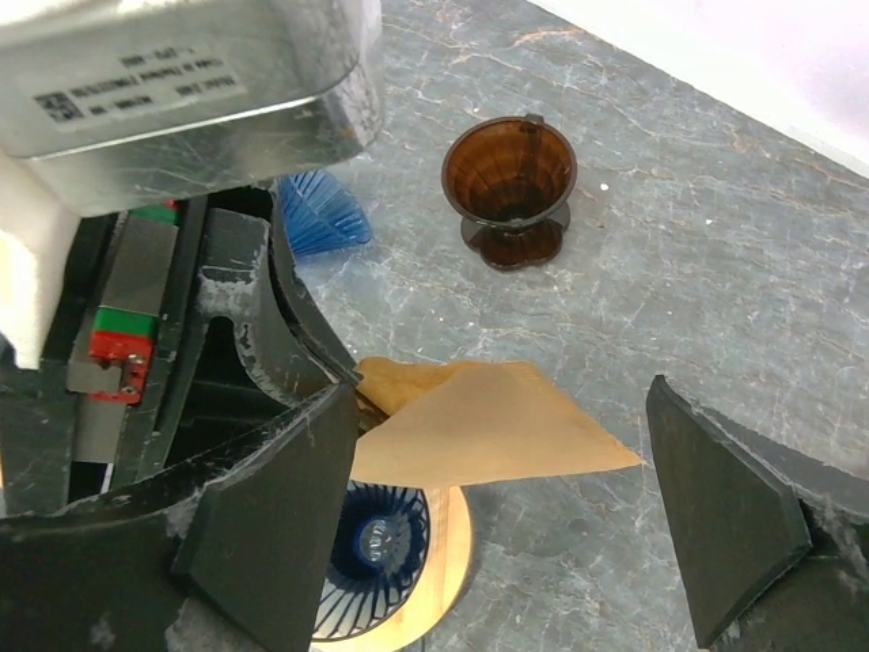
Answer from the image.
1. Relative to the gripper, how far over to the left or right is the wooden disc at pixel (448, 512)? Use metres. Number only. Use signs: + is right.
-0.033
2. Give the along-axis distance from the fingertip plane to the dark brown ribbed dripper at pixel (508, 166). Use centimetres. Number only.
34.5
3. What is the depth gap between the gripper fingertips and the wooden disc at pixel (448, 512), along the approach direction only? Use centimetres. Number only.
5.0
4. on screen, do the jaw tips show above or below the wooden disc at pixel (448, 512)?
above
